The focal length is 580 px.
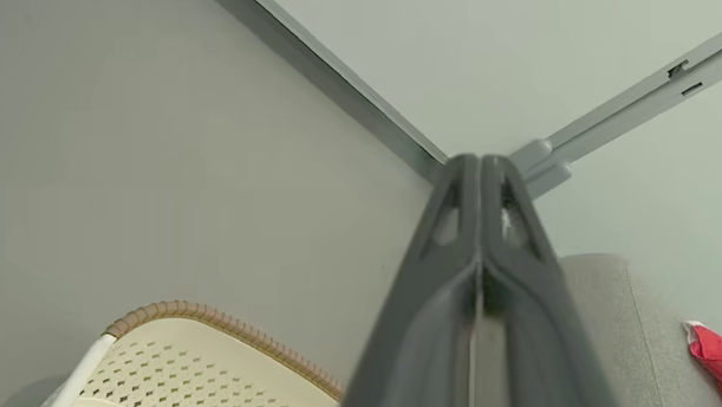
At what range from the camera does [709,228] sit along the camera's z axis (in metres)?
1.04

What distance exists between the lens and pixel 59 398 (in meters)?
0.36

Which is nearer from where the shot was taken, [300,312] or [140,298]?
[140,298]

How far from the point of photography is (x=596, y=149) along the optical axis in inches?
37.41

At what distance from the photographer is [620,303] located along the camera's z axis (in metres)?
0.64

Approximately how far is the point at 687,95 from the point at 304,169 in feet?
2.00

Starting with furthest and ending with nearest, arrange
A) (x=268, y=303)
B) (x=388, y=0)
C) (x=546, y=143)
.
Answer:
(x=546, y=143) > (x=388, y=0) > (x=268, y=303)

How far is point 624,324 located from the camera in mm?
621

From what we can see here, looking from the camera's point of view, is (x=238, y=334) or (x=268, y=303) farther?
(x=268, y=303)

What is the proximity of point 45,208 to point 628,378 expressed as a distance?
23.06 inches

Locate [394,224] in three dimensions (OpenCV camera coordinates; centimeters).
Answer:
(5.6, 3.1, 94.9)

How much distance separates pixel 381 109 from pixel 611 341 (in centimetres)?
51.9

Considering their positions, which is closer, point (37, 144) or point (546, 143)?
point (37, 144)

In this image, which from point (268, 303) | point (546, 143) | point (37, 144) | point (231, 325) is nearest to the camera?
point (231, 325)

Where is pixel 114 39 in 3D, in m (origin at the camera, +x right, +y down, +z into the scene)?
(-0.290, -0.196, 0.730)

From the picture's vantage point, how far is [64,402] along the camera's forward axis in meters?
0.36

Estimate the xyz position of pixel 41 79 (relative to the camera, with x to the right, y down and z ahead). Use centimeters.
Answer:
(-32.5, -13.0, 64.7)

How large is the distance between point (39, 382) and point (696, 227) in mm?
1041

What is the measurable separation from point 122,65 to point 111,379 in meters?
0.38

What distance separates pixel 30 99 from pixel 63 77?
0.05m

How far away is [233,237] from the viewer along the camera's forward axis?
0.73 meters

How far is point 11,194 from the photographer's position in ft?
1.90

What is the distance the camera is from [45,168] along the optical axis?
61.0 centimetres
